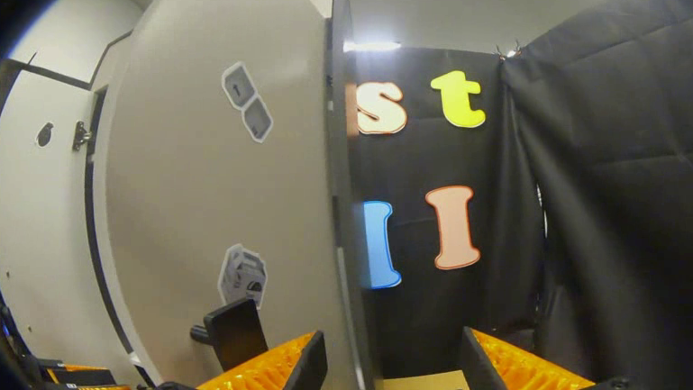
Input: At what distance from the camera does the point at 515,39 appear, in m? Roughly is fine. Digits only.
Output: 0.98
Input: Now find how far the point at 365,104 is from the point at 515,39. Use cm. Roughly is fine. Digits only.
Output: 86
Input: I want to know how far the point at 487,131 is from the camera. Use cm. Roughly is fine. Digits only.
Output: 91
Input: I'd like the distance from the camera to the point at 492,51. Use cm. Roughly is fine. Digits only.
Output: 101
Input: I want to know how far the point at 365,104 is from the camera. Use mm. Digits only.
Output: 895
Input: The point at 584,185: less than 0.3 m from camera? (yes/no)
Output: No.
